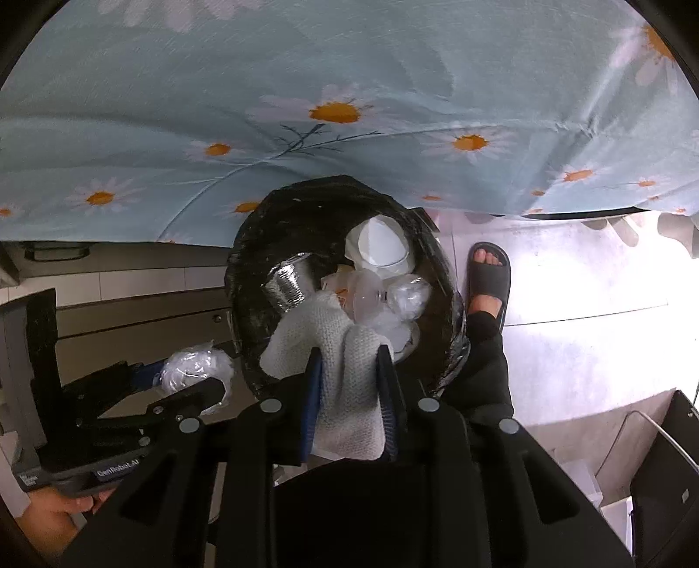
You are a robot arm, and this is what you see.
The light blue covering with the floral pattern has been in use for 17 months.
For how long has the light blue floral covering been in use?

17 months

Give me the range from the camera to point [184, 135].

3.8 inches

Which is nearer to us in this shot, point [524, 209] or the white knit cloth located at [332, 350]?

the white knit cloth located at [332, 350]

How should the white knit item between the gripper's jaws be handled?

Keep it firmly pinched and clear of the surrounding rim until it is ready to be released.

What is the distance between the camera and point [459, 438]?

2.4 inches

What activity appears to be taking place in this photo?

Putting waste into a bin

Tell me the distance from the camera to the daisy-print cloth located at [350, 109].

3.8 inches

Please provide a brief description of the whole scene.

A gripper holds a white knit cloth over a round bin lined with a black bag, which already contains crumpled and discarded items. A second gripper on the left holds a crumpled, shiny, translucent item. A light blue covering with a daisy print hangs above, and a foot in a black sandal stands on the pale tiled floor.

